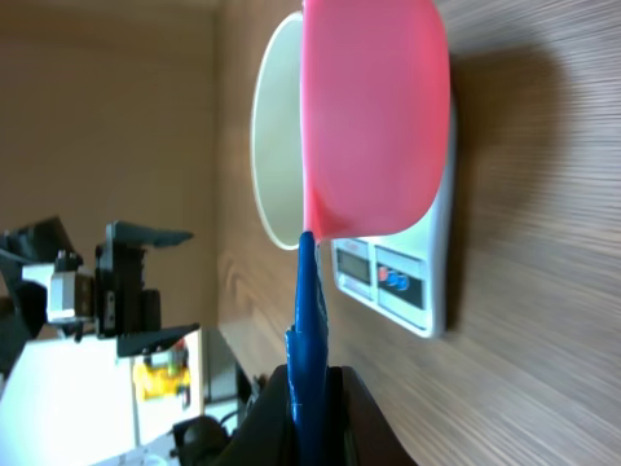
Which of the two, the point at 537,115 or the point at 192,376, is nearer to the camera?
the point at 537,115

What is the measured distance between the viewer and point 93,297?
42.9cm

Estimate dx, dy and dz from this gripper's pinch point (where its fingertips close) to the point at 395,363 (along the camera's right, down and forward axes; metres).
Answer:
(0.075, 0.083, 0.283)

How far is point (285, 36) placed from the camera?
0.323 metres

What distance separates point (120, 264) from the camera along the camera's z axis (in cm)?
44.9

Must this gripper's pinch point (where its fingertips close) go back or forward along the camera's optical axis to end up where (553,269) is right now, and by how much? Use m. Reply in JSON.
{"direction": "forward", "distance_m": 0.135}

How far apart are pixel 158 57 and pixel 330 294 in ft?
2.521

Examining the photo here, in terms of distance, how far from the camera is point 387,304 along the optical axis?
1.158 feet

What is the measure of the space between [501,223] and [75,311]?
35.8 cm

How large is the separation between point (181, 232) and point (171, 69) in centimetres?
68.7

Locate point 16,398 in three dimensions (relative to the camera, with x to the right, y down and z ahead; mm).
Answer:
(-1652, 927, 2370)

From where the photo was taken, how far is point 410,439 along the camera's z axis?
0.361 metres

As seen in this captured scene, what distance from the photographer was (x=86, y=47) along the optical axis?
0.912 metres

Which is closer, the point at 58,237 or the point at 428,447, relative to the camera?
the point at 428,447

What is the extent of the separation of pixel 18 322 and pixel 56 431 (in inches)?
102.08

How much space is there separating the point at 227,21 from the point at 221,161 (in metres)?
0.296

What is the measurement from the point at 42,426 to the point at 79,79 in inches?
93.13

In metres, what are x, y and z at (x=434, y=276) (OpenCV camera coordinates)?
(0.087, 0.031, 0.294)

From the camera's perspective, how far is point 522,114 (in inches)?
9.57

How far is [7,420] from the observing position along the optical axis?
237.6cm

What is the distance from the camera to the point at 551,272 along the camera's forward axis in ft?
0.757

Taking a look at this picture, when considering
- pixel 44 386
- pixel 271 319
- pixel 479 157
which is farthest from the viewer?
pixel 44 386

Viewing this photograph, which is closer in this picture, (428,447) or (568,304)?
(568,304)

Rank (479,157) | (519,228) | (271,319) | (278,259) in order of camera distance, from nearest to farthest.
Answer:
(519,228) → (479,157) → (278,259) → (271,319)

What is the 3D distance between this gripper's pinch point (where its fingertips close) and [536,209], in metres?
0.198

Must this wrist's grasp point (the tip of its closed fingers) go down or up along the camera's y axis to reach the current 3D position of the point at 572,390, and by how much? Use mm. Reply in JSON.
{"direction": "down", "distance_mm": 51}

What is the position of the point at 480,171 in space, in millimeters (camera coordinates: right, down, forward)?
(113, -41, 274)
